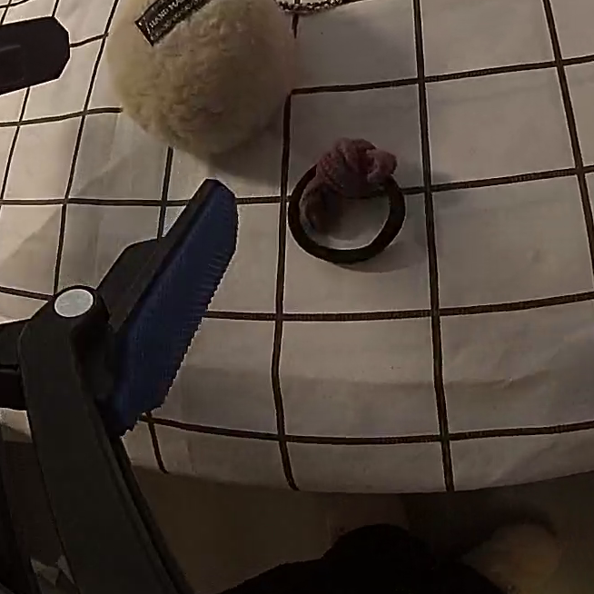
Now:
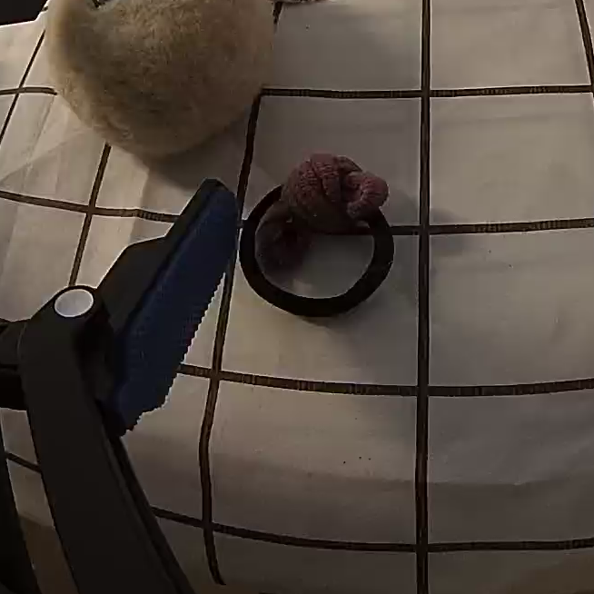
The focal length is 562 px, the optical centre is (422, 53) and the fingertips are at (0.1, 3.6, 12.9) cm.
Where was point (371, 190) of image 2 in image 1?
[383, 163]
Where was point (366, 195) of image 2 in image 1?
[379, 167]
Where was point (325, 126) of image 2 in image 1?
[344, 114]
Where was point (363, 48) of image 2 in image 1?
[368, 46]
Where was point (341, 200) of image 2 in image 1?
[361, 172]
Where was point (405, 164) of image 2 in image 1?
[409, 139]
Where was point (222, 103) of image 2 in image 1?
[261, 107]
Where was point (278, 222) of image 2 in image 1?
[316, 193]
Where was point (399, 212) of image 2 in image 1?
[407, 176]
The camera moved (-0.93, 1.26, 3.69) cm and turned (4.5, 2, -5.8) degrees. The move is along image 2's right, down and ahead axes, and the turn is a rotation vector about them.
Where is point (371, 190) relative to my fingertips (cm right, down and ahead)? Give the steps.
Match in image 1: (383, 163)
Lens distortion: small
With the camera's turn undone = (383, 163) rotated by (-4.5, -2, 5.8) degrees = (349, 204)
Disparity in x = 349 - 371 = -22 px
Pixels from centre = 349 - 422 = -73 px
Depth = (focal length × move right - pixels from centre × move ahead) / disparity = (562 × (-0.93) - (-73) × 3.69) / (-22) = (-522.66 - (-269.37)) / (-22) = -253.29 / (-22) = 11.5 cm
Right of the camera = (x - centre x) × depth / focal length = (371 - 422) × 11.5 / 562 = -1.0 cm
Down from the camera = (y - centre y) × depth / focal length = (190 - 53) × 11.5 / 562 = 2.8 cm
From the fingertips = (right, down, depth) - fingertips = (-1.0, 2.8, 11.5) - (0.1, 3.6, 12.9) = (-1.1, -0.8, -1.4) cm
Between the fingers? maybe
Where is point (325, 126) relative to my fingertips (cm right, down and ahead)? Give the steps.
Match in image 1: (344, 114)
Lens distortion: small
With the camera's turn undone = (344, 114) rotated by (-4.5, -2, 5.8) degrees = (315, 150)
Disparity in y = 150 - 126 = 24 px
Pixels from centre = 150 - 53 = 97 px
Depth = (focal length × move down - pixels from centre × move ahead) / disparity = (562 × 1.26 - 97 × 3.69) / 24 = (708.12 - 357.93) / 24 = 350.19 / 24 = 14.6 cm
Right of the camera = (x - centre x) × depth / focal length = (325 - 422) × 14.6 / 562 = -2.5 cm
Down from the camera = (y - centre y) × depth / focal length = (126 - 53) × 14.6 / 562 = 1.9 cm
From the fingertips = (right, down, depth) - fingertips = (-2.5, 1.9, 14.6) - (0.1, 3.6, 12.9) = (-2.6, -1.7, 1.7) cm
Between the fingers? no
